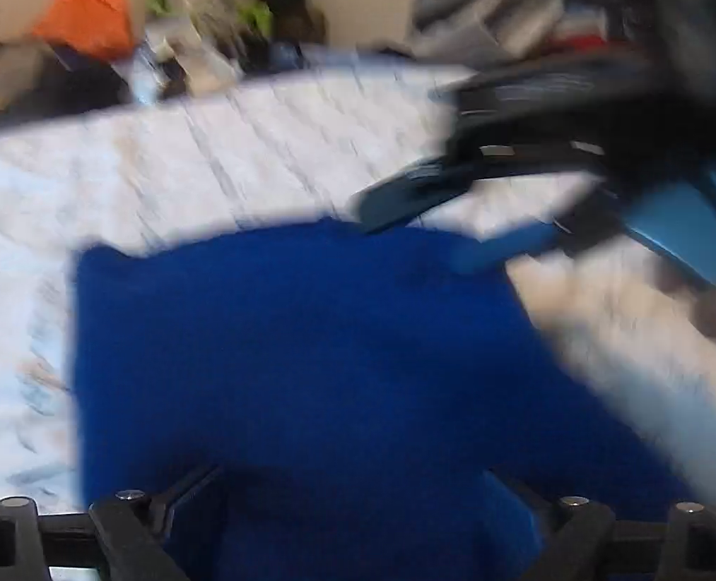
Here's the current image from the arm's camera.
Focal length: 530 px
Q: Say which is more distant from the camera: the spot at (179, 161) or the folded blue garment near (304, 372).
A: the spot at (179, 161)
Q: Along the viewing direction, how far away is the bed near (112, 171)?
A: approximately 43.8 cm
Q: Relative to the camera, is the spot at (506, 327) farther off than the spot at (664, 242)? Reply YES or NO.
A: YES
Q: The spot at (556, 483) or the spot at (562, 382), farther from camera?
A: the spot at (562, 382)
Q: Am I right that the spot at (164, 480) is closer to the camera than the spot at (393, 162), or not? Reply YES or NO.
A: YES
